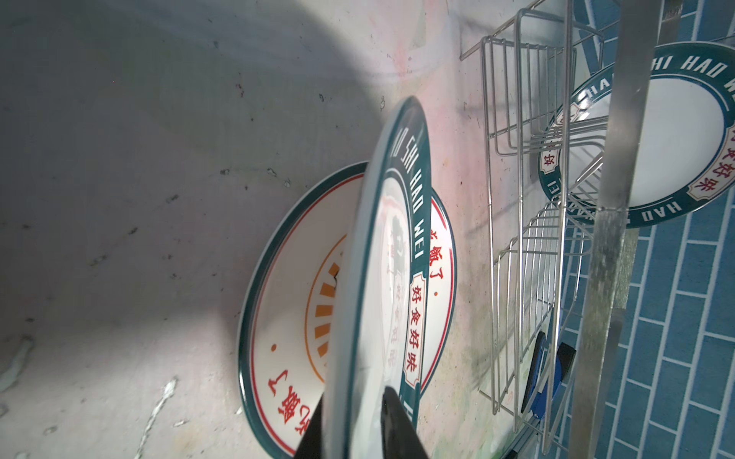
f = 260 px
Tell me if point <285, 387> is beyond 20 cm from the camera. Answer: nope
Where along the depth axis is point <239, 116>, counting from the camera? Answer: ~11.2 cm
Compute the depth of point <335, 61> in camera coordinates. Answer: ~13.9 cm
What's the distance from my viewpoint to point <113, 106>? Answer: ~8.7 cm
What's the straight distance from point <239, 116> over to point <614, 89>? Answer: ~18.8 cm
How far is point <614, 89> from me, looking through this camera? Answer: ~13.5 cm
